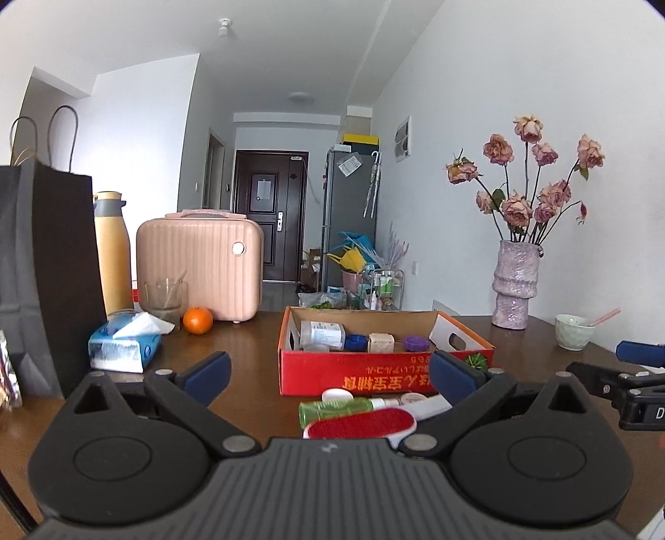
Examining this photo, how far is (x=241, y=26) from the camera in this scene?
1934 millimetres

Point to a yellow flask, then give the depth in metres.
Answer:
(112,254), 0.616 metres

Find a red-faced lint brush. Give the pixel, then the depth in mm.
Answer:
[360,423], 313 mm

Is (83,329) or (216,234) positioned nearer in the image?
(83,329)

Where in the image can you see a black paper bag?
(45, 270)

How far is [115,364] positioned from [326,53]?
10.206ft

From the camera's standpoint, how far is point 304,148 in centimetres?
468.9

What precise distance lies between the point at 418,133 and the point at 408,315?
6.180 ft

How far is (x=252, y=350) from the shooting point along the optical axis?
1.819 feet

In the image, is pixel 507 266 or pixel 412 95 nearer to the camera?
pixel 507 266

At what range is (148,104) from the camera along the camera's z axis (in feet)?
7.703

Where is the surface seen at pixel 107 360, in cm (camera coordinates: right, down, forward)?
(-35.7, 13.2, 38.8)

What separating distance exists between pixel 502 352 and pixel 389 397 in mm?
333

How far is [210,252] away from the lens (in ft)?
2.107

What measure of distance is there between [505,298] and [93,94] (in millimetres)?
4035

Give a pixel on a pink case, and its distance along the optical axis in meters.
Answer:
(199, 266), 0.644 meters

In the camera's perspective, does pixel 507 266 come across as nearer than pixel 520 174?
Yes

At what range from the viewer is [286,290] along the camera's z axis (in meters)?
4.534

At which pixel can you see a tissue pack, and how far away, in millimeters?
[124, 345], 394 millimeters

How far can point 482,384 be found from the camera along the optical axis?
9.3 centimetres

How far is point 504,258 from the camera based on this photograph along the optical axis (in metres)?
0.750

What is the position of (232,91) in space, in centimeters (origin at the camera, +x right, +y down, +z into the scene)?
(-128.7, -241.4, 335.9)

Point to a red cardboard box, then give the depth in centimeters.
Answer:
[357, 374], 40.9 centimeters
